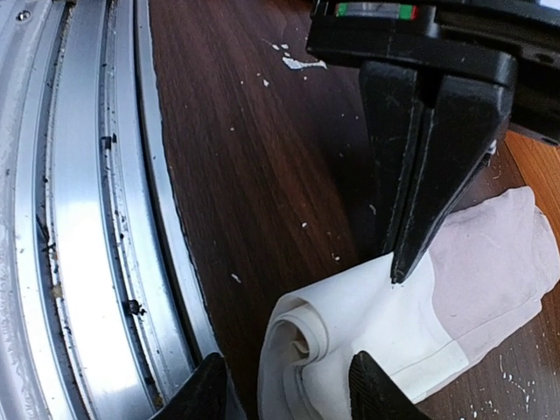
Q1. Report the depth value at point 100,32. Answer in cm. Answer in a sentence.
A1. It's 13.0 centimeters away.

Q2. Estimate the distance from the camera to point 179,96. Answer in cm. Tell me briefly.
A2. Somewhere near 13.2 centimeters.

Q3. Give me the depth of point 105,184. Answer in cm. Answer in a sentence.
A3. That's 10.6 centimeters.

